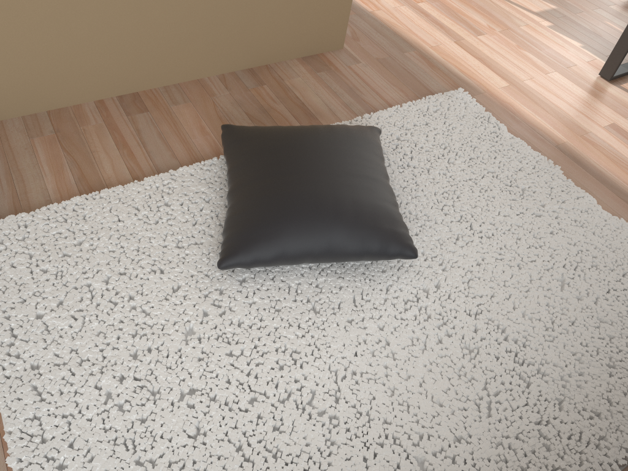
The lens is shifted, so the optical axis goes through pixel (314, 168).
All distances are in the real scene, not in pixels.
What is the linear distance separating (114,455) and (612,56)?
272 cm

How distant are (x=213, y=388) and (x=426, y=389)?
0.54 m

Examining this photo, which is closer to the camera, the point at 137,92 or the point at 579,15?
the point at 137,92

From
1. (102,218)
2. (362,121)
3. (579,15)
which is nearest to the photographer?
(102,218)

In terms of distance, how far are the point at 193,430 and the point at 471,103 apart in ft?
5.73

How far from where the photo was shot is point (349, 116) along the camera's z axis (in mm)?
2243

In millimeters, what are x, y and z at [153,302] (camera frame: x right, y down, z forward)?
(-435, 362, 1460)

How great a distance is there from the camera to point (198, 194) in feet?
5.80

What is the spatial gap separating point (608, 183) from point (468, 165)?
588 mm

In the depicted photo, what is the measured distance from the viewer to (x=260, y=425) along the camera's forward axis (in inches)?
49.8

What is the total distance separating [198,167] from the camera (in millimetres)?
1862

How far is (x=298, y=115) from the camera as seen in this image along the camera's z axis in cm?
220

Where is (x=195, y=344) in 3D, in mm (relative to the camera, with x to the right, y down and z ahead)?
(-304, 453, 1389)

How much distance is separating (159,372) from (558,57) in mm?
2523

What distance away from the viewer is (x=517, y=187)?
2016 mm

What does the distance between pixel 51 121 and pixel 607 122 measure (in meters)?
2.36

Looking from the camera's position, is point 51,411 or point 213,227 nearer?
point 51,411

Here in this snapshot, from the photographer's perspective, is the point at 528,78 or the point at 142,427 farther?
the point at 528,78

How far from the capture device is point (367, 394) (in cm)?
136

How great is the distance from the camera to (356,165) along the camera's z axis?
1.70 metres

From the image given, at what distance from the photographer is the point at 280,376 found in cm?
136

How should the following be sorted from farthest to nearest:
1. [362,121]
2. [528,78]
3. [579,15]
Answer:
[579,15] → [528,78] → [362,121]

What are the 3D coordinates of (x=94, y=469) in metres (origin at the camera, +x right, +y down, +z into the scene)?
(-0.47, 0.64, 1.16)
